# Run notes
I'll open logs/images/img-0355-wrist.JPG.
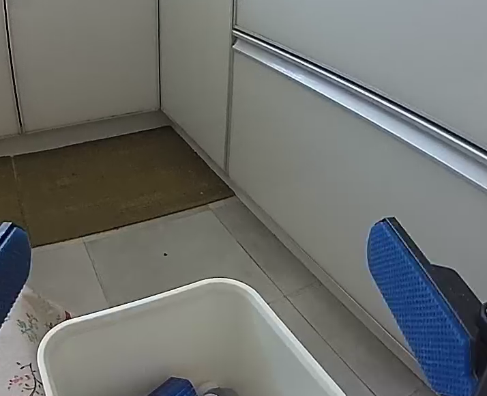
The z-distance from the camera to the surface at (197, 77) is 920 millimeters.
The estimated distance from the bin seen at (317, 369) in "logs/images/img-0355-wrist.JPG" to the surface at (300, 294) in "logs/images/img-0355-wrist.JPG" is 418 millimeters.
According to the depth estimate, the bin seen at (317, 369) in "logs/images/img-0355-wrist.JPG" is 357 millimeters from the camera.
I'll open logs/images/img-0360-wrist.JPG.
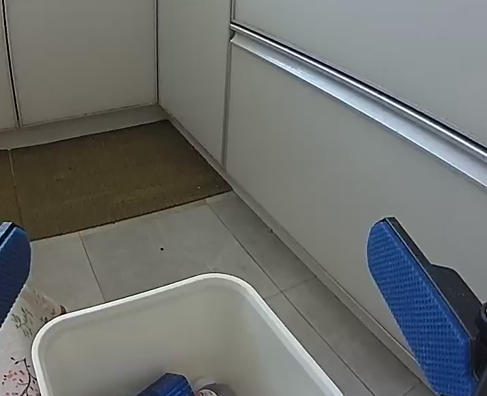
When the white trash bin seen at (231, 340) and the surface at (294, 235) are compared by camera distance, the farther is the surface at (294, 235).
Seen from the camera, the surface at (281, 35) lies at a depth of 617 millimeters.
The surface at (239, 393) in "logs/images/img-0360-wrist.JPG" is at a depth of 510 millimeters.
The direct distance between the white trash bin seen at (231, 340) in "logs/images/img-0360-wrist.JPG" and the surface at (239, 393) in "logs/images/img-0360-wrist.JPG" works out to 96 millimeters.
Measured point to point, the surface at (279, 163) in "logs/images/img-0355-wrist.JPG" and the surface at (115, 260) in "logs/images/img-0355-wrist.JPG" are 372 millimeters apart.
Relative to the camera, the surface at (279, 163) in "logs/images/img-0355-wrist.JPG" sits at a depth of 735 millimeters.
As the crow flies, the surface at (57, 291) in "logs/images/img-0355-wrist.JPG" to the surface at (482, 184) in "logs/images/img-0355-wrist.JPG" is 700 millimeters.
